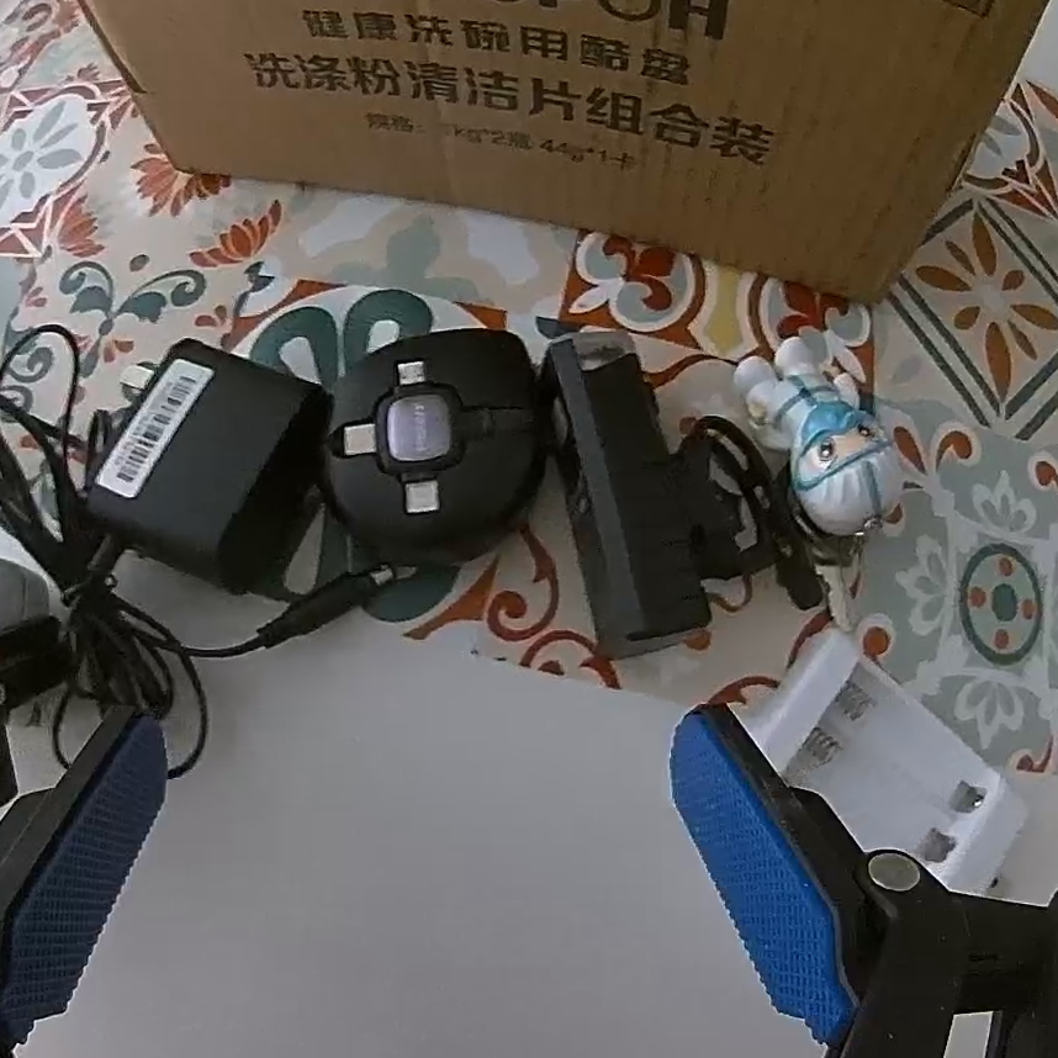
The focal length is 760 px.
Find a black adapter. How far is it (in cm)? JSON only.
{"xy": [202, 480], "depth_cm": 16.6}
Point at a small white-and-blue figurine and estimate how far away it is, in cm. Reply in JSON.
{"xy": [846, 474], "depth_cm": 14.5}
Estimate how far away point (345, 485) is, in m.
0.170
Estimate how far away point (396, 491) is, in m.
0.166
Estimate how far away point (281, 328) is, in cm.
21.4
